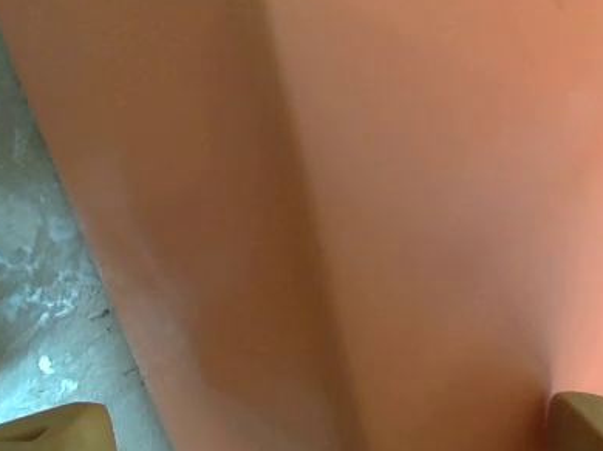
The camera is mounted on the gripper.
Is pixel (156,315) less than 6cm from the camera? nope
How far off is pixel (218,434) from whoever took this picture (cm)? Depth: 10.3cm.
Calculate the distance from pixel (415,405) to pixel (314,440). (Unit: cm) Roughly 1.4cm.
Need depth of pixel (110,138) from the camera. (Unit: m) The depth is 0.081m.
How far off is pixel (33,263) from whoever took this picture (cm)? 10.3cm or so.
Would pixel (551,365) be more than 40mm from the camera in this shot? yep
